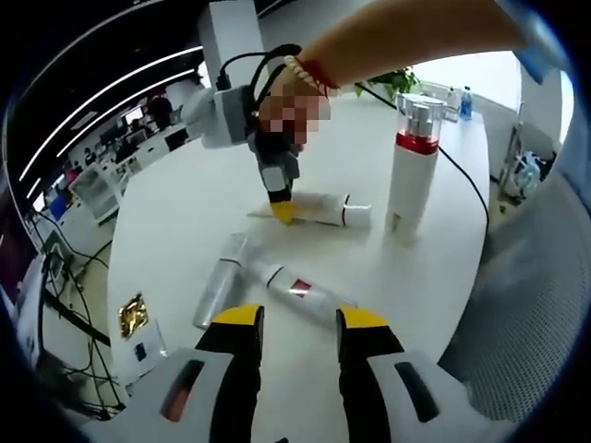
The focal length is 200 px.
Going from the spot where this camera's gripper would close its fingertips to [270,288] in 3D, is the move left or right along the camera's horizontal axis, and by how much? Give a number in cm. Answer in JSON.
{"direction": "left", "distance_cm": 2.5}

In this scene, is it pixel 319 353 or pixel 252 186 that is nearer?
pixel 319 353

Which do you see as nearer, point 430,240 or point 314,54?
point 314,54

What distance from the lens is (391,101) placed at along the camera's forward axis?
2.738 feet

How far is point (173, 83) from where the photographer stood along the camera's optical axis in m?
3.06

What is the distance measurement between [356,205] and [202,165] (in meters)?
0.49

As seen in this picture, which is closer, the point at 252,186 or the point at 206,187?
the point at 252,186

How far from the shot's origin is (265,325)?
17.1 cm

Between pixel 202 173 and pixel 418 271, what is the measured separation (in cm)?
52.3

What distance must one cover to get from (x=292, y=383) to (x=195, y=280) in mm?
173

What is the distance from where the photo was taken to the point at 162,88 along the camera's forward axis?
297.2 cm

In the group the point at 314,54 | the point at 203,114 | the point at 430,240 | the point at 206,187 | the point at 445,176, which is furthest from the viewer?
the point at 206,187

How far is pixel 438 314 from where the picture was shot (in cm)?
14.3

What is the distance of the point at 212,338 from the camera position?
0.07 meters

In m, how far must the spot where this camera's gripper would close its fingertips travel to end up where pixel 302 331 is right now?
0.07

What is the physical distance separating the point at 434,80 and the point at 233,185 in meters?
2.53

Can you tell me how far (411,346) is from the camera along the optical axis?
129 mm

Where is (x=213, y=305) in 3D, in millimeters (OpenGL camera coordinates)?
(-83, -82, -164)

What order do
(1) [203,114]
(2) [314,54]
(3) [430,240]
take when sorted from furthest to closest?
(3) [430,240], (1) [203,114], (2) [314,54]

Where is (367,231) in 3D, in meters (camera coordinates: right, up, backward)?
(0.088, -0.013, -0.241)

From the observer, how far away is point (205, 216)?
12.70 inches

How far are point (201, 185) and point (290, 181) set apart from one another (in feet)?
0.95

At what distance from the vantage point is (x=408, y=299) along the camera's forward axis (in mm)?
164

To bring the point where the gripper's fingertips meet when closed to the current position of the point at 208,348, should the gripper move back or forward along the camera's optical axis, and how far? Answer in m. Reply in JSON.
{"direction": "back", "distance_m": 0.059}

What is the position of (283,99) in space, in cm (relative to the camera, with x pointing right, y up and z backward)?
(-1.5, 11.6, -16.0)

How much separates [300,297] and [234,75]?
120.94 inches

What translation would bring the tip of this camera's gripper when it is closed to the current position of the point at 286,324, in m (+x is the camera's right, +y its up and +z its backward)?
(-0.009, -0.048, -0.045)
